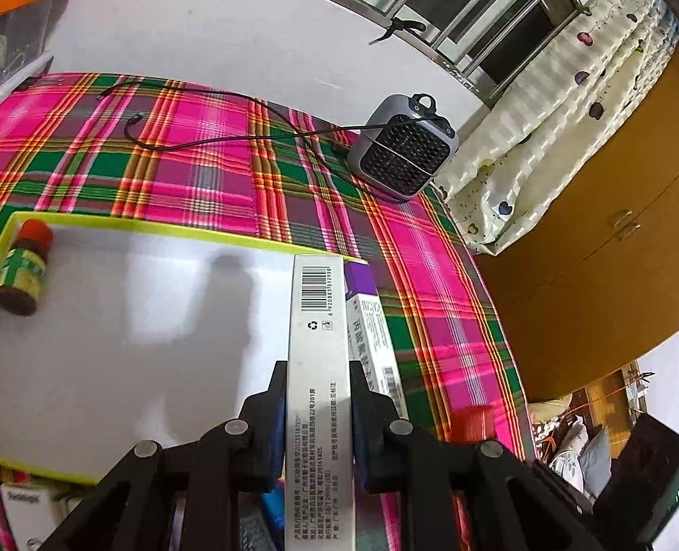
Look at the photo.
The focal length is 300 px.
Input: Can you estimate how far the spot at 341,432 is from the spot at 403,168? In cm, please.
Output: 35.7 centimetres
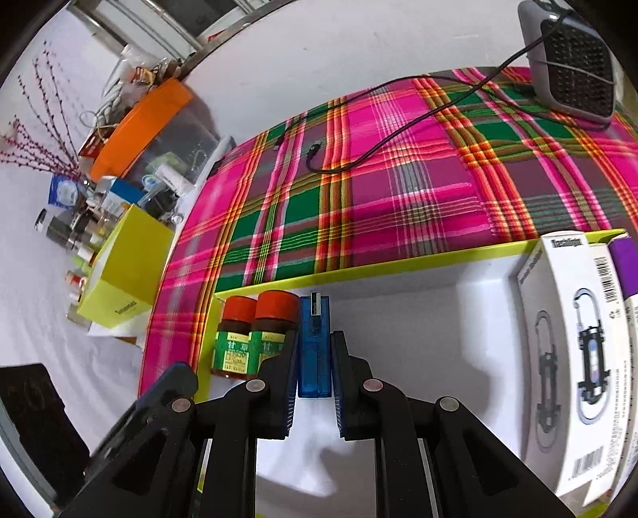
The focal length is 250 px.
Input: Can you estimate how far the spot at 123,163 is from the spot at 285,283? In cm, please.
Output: 48.7 centimetres
